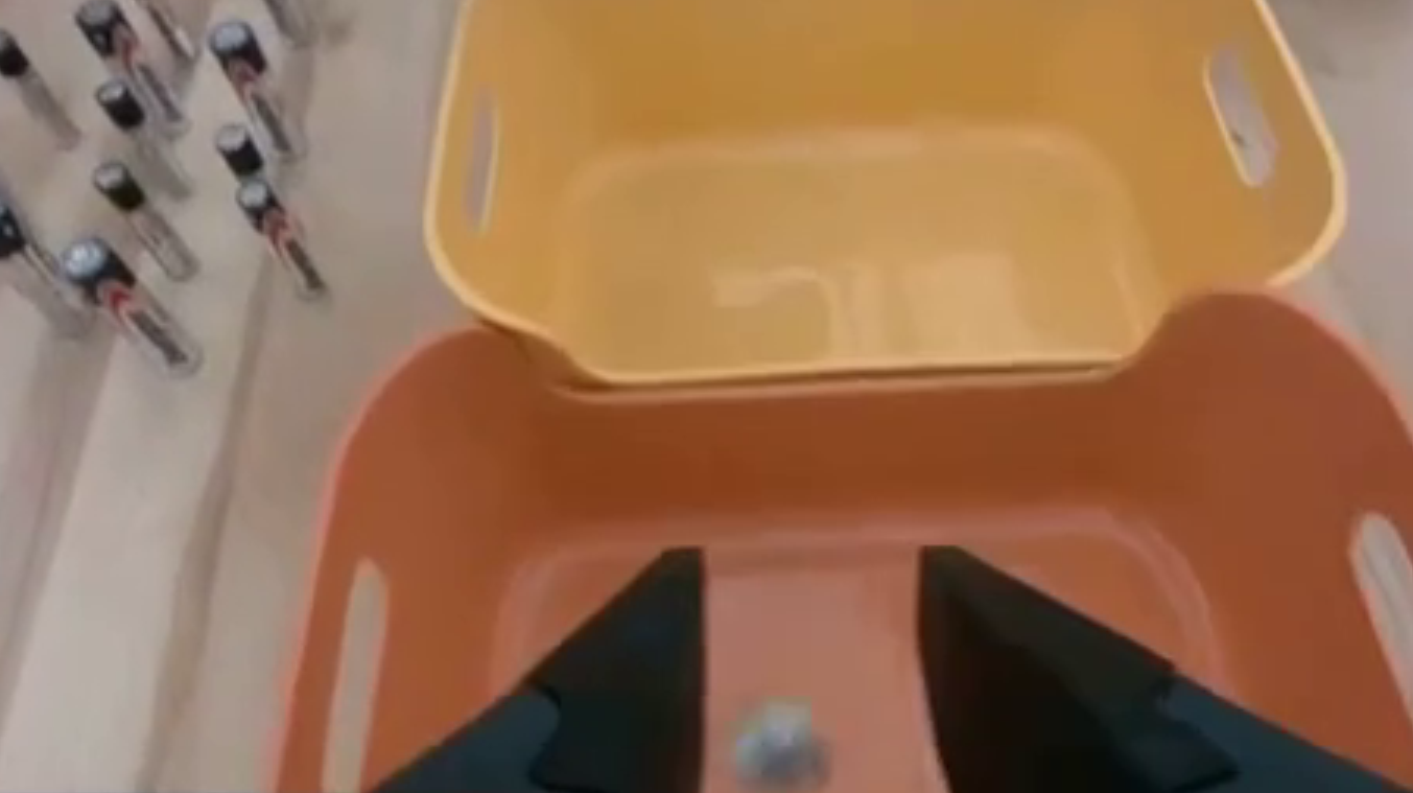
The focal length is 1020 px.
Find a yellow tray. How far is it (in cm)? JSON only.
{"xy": [860, 139], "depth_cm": 32.9}
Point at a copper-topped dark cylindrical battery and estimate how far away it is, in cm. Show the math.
Position in the image: (108, 32)
Opposite edges: (87, 0), (176, 133)
Size in pixels = sqrt((176 - 87)**2 + (133 - 0)**2) = 160 px
True size ~ 5.2 cm
Distance = focal length * true size / size in pixels = 1020 * 5.2 / 160 = 33.1 cm
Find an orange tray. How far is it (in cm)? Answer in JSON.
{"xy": [1167, 484], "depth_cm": 23.5}
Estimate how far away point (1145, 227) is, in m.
0.30
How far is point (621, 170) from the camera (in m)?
0.33
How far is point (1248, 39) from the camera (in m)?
0.25
